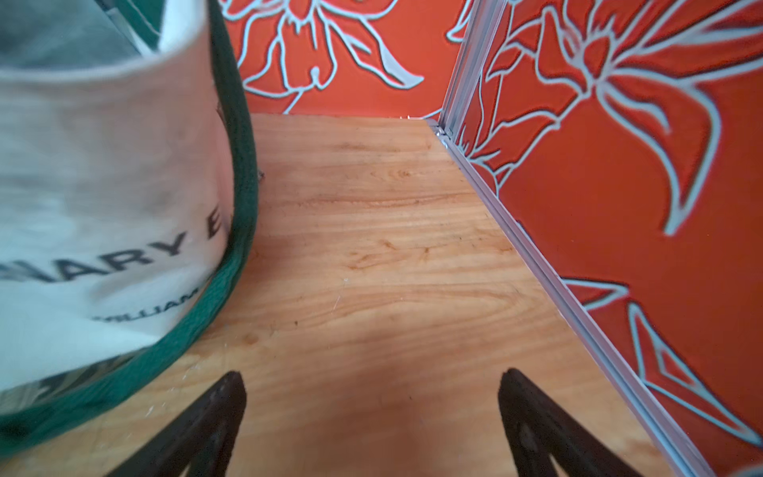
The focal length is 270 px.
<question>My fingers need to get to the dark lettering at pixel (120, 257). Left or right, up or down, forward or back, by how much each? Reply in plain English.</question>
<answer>9.5 cm to the left, 3.6 cm up and 2.2 cm forward, relative to the hand.</answer>
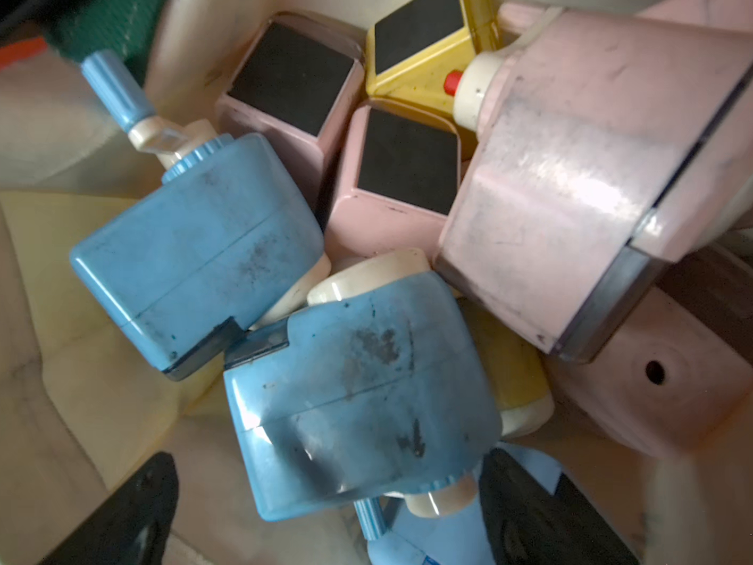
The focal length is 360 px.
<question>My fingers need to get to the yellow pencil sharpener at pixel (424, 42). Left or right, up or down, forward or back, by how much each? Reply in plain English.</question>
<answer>3.8 cm to the right, 10.0 cm up and 11.2 cm forward, relative to the hand.</answer>
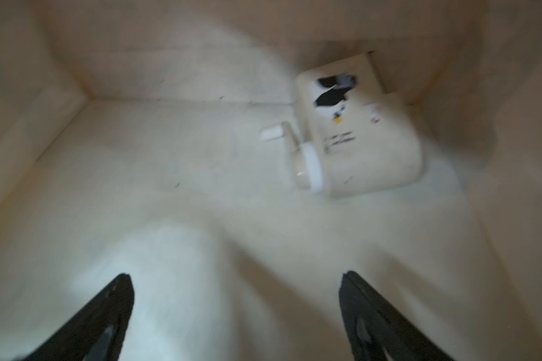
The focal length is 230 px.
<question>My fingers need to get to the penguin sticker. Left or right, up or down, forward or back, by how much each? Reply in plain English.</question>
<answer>6.7 cm to the right, 5.4 cm up and 10.9 cm forward, relative to the hand.</answer>
